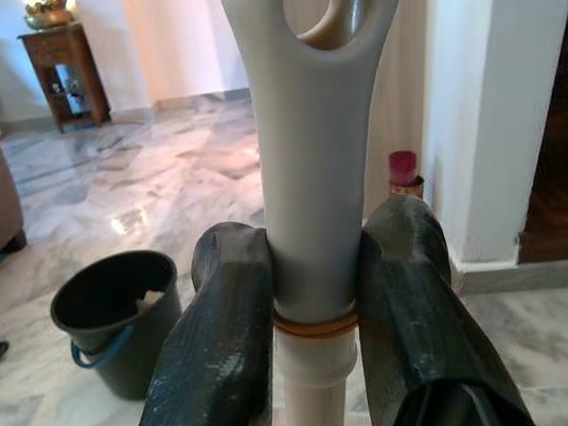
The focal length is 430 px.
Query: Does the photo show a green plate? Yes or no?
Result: No.
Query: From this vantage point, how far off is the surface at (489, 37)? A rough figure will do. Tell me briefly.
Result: About 0.87 metres.
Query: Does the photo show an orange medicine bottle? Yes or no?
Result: No.
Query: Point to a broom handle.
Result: (311, 156)
